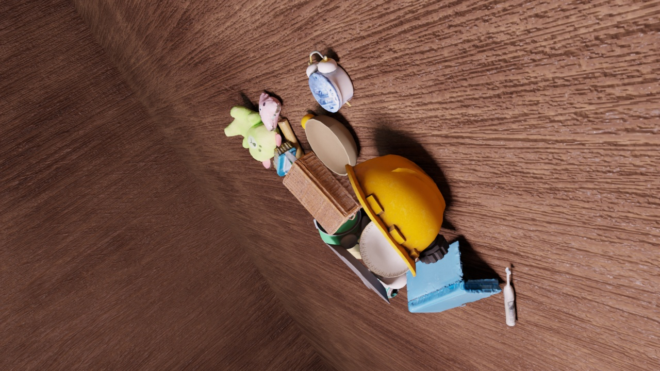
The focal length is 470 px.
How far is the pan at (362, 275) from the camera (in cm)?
122.1
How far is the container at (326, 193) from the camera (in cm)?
117.3
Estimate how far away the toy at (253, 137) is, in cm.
138.9
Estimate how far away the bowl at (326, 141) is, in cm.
107.5
